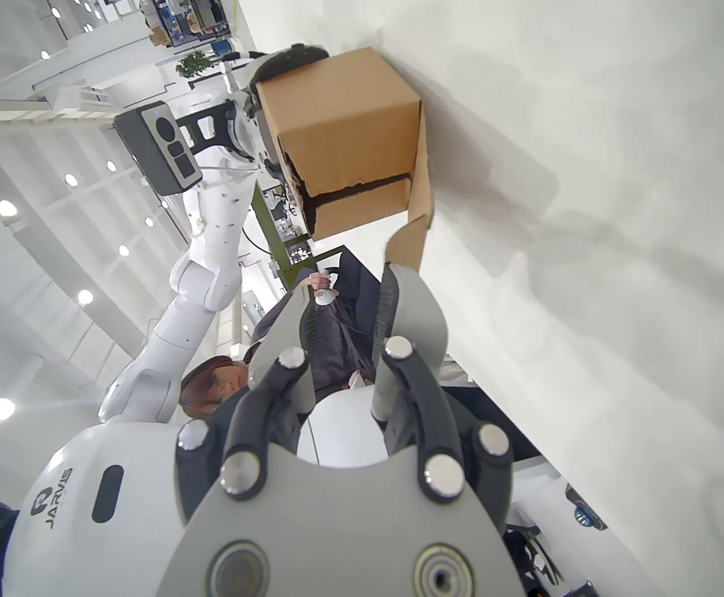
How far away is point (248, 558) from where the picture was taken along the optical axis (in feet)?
0.15

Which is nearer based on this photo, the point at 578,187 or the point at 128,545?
the point at 578,187

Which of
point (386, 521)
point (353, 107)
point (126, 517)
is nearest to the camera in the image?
point (386, 521)

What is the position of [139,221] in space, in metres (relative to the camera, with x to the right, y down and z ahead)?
(-5.029, -1.521, 6.206)

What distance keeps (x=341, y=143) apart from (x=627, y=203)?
12.7 centimetres

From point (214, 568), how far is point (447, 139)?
0.20 metres

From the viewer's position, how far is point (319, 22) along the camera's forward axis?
0.24 m

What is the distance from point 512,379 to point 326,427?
302 mm

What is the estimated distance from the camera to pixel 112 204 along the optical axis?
554.4 cm

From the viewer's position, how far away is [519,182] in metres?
0.12

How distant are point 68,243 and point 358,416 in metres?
6.29

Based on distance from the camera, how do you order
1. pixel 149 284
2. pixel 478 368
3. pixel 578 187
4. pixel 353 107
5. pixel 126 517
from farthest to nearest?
pixel 149 284 → pixel 126 517 → pixel 478 368 → pixel 353 107 → pixel 578 187

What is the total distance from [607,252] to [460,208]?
91 mm

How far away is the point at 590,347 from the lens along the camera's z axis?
123 mm

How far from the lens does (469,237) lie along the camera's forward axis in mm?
180

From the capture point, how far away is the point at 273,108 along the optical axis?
0.15 metres

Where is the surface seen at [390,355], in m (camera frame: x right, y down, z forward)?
(0.011, 0.021, 0.080)

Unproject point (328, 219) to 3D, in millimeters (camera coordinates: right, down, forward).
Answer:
(-16, -45, 183)

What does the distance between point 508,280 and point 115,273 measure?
6897 mm

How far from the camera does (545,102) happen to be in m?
0.10

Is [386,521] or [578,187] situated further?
[578,187]

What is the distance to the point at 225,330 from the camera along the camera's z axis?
6.31m

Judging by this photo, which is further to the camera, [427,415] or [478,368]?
[478,368]
